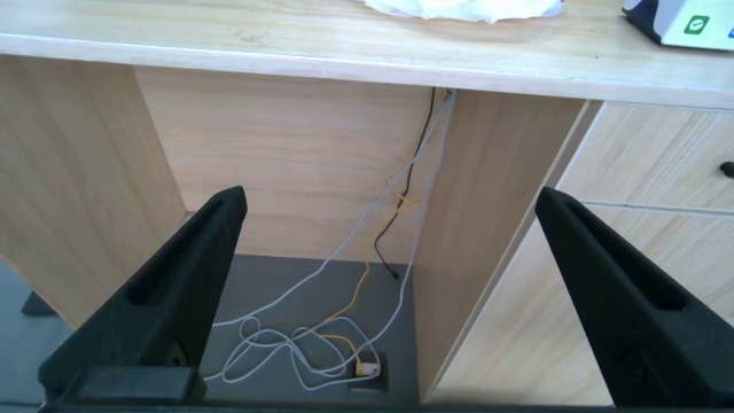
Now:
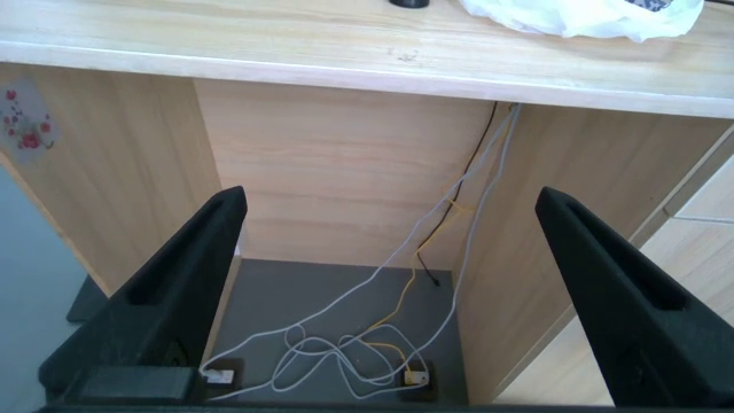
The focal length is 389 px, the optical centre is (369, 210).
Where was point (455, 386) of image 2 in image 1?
[406, 377]
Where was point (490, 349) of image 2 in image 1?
[433, 340]
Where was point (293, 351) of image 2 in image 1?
[246, 343]
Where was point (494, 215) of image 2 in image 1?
[438, 206]
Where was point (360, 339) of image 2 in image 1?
[315, 331]
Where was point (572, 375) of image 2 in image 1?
[502, 364]
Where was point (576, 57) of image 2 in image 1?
[426, 39]
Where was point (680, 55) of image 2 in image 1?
[537, 38]
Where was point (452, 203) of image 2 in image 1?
[402, 196]
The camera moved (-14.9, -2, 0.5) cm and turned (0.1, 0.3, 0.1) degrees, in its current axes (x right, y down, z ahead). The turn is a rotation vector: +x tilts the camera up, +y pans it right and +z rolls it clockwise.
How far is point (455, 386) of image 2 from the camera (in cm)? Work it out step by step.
In image 1: (406, 377)
Lens distortion: small
Corrected for the turn = (406, 377) rotated by (-0.1, -0.3, -0.1) degrees = (404, 378)
Disparity in x = 404 - 455 = -51 px
Pixels from centre = 404 - 369 = 35 px
Depth = (focal length * move right - pixels from centre * move ahead) / disparity = (389 * (-14.9) - 35 * 0.5) / (-51) = (-5796.1 - 17.5) / (-51) = -5813.6 / (-51) = 114.0 cm
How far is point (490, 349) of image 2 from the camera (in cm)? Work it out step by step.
In image 1: (433, 340)
Lens distortion: small
Corrected for the turn = (433, 340) rotated by (-0.1, -0.3, -0.1) degrees = (431, 341)
Disparity in x = 431 - 490 = -59 px
Pixels from centre = 431 - 369 = 62 px
Depth = (focal length * move right - pixels from centre * move ahead) / disparity = (389 * (-14.9) - 62 * 0.5) / (-59) = (-5796.1 - 31) / (-59) = -5827.1 / (-59) = 98.8 cm
